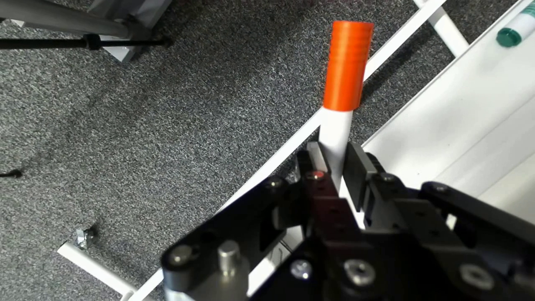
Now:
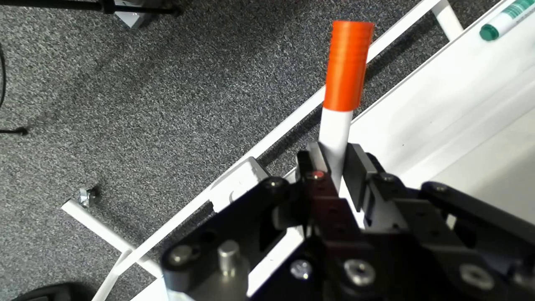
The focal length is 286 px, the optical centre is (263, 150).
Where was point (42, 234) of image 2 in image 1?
[40, 280]
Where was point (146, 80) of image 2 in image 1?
[140, 112]
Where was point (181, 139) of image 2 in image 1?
[179, 170]
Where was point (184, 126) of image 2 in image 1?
[181, 157]
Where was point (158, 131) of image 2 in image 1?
[155, 164]
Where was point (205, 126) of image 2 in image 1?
[203, 155]
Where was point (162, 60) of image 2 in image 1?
[155, 92]
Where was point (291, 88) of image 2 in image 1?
[290, 110]
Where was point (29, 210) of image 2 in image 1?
[25, 255]
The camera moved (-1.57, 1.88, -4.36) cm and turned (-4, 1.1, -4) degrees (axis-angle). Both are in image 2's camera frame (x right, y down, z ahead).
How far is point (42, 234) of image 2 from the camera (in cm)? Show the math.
Match in image 1: (40, 280)
Lens distortion: small
With the camera's turn undone = (40, 280) rotated by (4, -1.1, 4) degrees = (29, 243)
Disparity in x = 29 - 42 = -13 px
Pixels from centre = 29 - 263 = -234 px
Depth = (focal length * move right - pixels from centre * move ahead) / disparity = (286 * (-1.57) - (-234) * (-4.36)) / (-13) = (-449.02 - 1020.24) / (-13) = -1469.26 / (-13) = 113.0 cm
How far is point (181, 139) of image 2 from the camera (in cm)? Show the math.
Match in image 1: (179, 170)
Lens distortion: small
With the camera's turn undone = (179, 170) rotated by (4, -1.1, 4) degrees = (173, 144)
Disparity in x = 173 - 181 = -8 px, too small to triangulate
Depth by eye: about 101.0 cm
